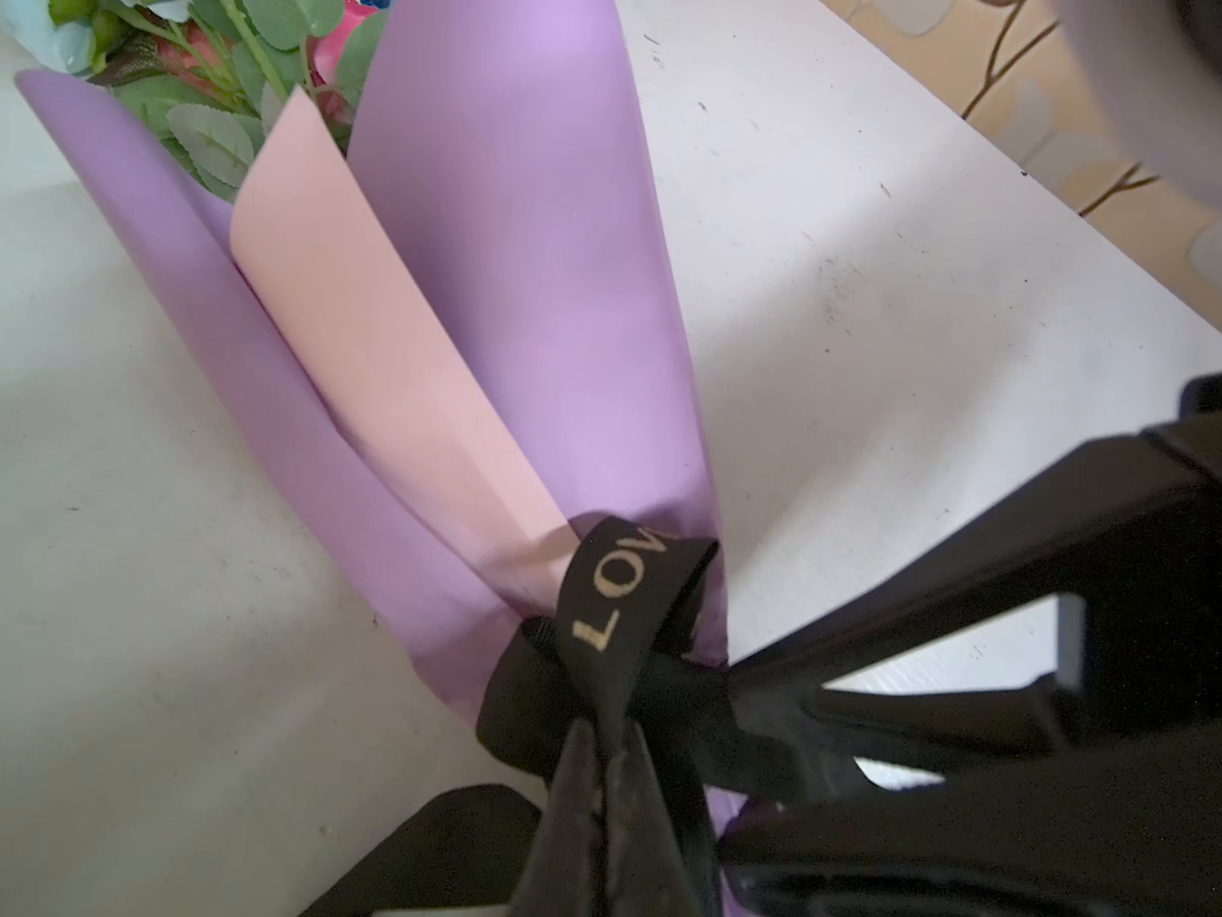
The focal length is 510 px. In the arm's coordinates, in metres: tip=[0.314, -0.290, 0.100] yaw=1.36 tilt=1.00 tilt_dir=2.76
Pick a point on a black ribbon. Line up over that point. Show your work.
Black ribbon: pixel (614, 587)
Going straight down, the gripper lands at: (538, 762)
Offset right in the image ≈ -0.001 m
Offset up in the image ≈ 0.025 m
Image right, in the arm's axes = (cos(yaw), sin(yaw)) = (cos(1.36), sin(1.36)) = (0.209, 0.978)
Image up, in the arm's axes = (-sin(yaw), cos(yaw)) = (-0.978, 0.209)
Move = offset right · image right + offset up · image up = -0.001 · (0.209, 0.978) + 0.025 · (-0.978, 0.209) = (-0.025, 0.004) m
Target = tip + move = (0.314, -0.290) + (-0.025, 0.004) = (0.289, -0.286) m
Length of the move = √((-0.025)² + 0.004²) = 0.025 m
Lined up before moving (within 0.02 m)? 0.025 ≥ 0.02, so no
